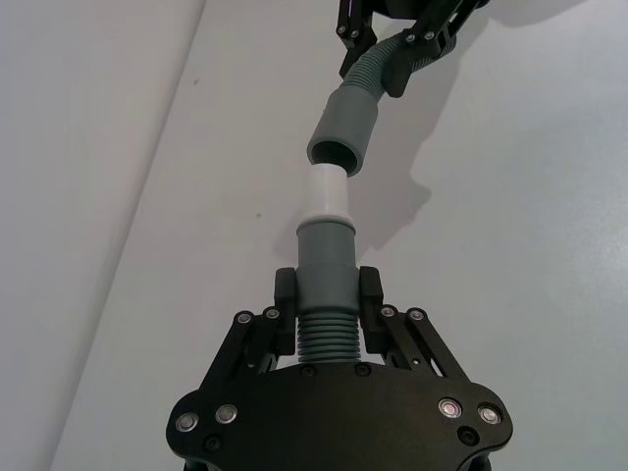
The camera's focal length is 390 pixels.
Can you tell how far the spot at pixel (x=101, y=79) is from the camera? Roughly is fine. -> The depth is 47cm.
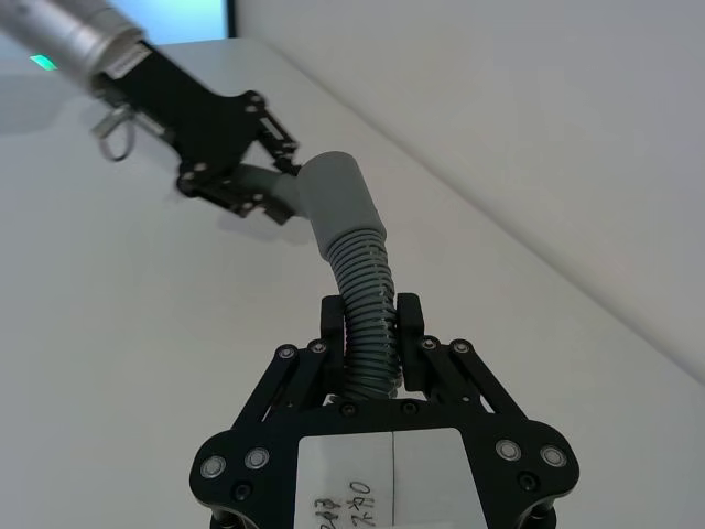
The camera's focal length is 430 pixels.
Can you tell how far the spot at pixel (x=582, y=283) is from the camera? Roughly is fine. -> The depth is 41cm.
